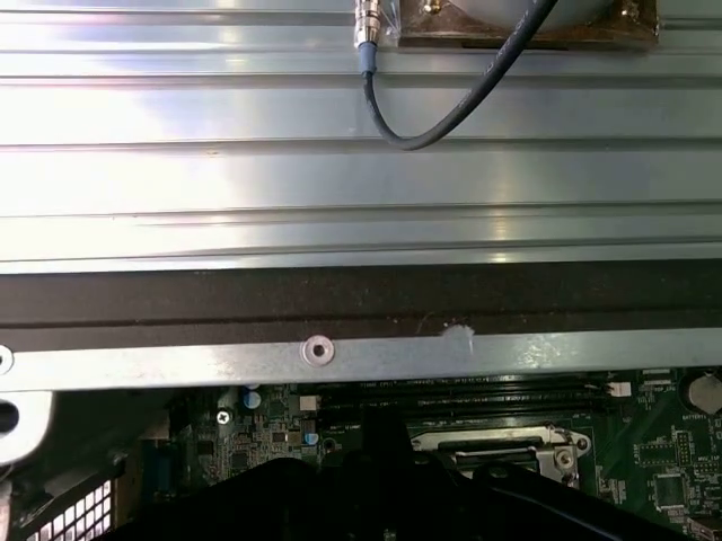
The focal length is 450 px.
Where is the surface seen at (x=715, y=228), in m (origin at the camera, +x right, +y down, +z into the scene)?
(0.220, -0.031, 0.272)

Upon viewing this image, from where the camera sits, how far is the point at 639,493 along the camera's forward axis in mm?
227

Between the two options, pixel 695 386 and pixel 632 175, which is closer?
pixel 695 386

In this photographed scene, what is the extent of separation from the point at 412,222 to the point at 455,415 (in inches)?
4.33

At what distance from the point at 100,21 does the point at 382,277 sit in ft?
0.939

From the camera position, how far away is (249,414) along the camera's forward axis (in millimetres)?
219

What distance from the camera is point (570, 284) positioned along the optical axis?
7.6 centimetres

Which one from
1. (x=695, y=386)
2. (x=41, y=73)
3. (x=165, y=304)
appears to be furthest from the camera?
(x=41, y=73)

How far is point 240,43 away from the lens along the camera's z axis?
0.870ft

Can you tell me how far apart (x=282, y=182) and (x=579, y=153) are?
18.2 centimetres

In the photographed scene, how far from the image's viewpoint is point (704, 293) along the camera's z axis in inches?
3.06

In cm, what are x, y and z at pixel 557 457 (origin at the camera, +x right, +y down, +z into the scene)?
(9.9, 8.8, 22.0)

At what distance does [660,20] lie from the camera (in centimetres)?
28.1

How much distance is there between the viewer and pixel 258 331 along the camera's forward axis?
0.073 metres

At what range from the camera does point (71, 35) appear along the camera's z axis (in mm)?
258

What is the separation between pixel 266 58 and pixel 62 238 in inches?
6.17

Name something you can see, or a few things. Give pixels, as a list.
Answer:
- looped cable (451, 114)
